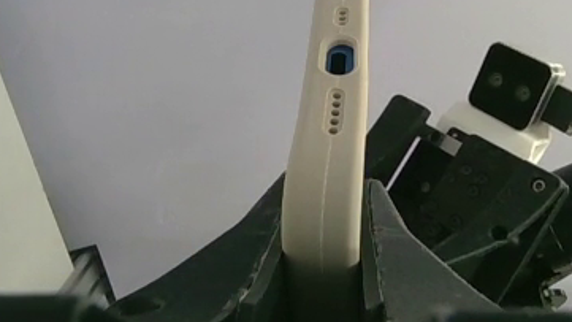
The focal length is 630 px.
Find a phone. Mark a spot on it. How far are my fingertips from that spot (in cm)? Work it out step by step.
Where the fingertips would meet: pixel (332, 188), depth ≈ 14.9 cm
Phone: pixel (322, 195), depth ≈ 9.8 cm
Ahead = object depth - fingertip depth = 9.8 - 14.9 = -5.1 cm
Right of the fingertips ≈ 0.0 cm
Down from the fingertips ≈ -0.5 cm
Distance = √(ahead² + right² + down²) = √((-5.1)² + 0.0² + (-0.5)²) = 5.1 cm
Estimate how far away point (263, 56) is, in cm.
81.4
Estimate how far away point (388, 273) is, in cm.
8.7
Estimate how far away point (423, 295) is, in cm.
7.9
